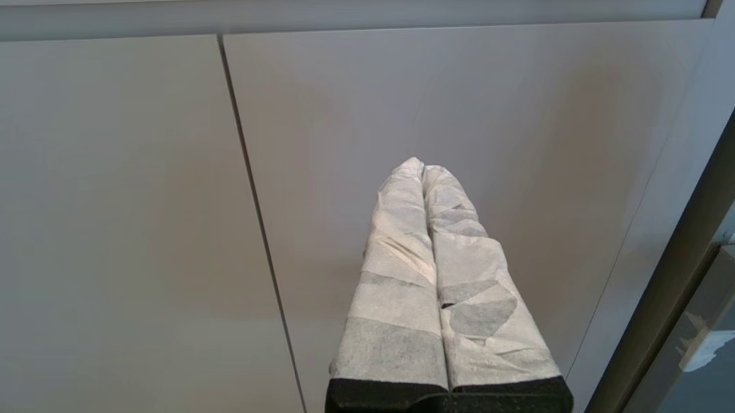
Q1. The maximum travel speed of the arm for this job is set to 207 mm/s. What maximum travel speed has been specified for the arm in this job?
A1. 207 mm/s

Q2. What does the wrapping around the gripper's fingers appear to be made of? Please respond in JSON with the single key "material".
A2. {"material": "whitish tape"}

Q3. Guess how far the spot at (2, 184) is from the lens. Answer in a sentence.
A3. Relative to the camera, the spot at (2, 184) sits at a depth of 48.6 cm.

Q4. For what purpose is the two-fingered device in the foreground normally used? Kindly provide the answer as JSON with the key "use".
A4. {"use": "grasping and holding objects"}

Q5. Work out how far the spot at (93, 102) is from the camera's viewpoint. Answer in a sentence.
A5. Relative to the camera, the spot at (93, 102) sits at a depth of 43.3 cm.

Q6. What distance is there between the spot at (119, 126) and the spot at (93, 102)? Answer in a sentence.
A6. The straight-line distance between the spot at (119, 126) and the spot at (93, 102) is 3.0 cm.

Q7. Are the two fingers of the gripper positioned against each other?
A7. Yes, they are.

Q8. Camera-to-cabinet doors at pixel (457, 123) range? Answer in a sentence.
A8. From where the picture was taken, the cabinet doors at pixel (457, 123) are about 47.4 cm away.

